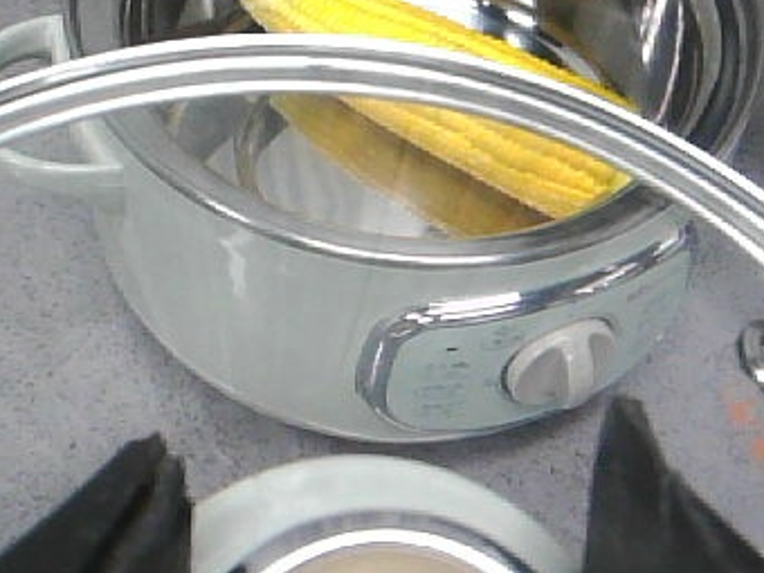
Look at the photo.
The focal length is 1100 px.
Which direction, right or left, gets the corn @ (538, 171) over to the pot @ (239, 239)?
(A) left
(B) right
A
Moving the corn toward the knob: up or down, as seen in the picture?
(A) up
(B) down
B
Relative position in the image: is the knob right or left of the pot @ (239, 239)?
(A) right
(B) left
A
